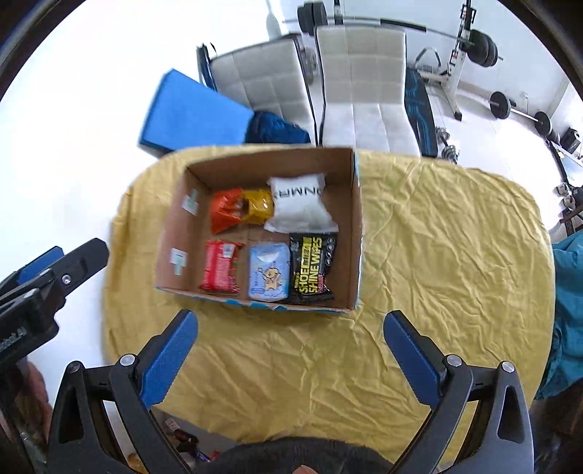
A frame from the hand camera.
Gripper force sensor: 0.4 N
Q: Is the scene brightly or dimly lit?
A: Brightly lit
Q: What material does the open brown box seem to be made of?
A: Cardboard
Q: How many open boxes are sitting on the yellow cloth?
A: There is one open box on the yellow cloth.
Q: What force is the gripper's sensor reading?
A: The gripper's force sensor reads 0.4 N.
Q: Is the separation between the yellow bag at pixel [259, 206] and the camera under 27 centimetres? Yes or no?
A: No
